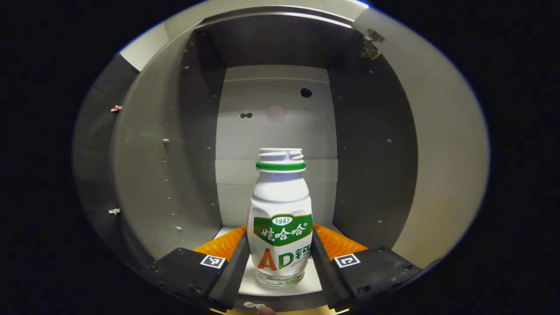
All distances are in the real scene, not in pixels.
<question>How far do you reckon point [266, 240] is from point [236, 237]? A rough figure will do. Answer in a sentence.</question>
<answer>Going straight from point [266, 240] to point [236, 237] covers 35 mm.</answer>
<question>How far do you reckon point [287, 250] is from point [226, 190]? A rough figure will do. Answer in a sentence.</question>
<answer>Going straight from point [287, 250] to point [226, 190] covers 405 mm.</answer>
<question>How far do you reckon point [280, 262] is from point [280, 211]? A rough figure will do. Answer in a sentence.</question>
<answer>Going straight from point [280, 262] to point [280, 211] covers 59 mm.</answer>
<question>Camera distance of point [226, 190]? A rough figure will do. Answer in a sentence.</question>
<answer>The camera is separated from point [226, 190] by 447 mm.</answer>
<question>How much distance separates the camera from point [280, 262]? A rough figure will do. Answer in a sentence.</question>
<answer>The camera sees point [280, 262] at a depth of 90 mm.</answer>
